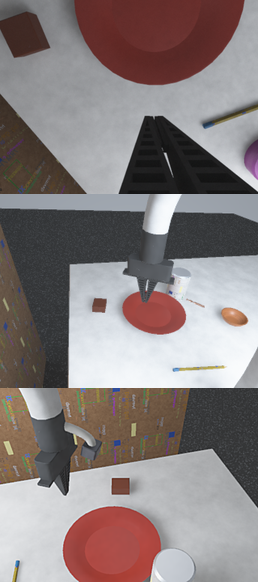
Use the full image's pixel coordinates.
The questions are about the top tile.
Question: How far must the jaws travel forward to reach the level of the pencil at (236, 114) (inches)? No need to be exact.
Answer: About 5 in, forward only.

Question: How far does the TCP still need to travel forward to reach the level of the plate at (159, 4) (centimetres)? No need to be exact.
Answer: I'd say 13 cm.

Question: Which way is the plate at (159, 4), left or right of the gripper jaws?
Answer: From what I can see, right.

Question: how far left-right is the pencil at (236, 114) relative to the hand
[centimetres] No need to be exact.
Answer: It's 16 cm to the right.

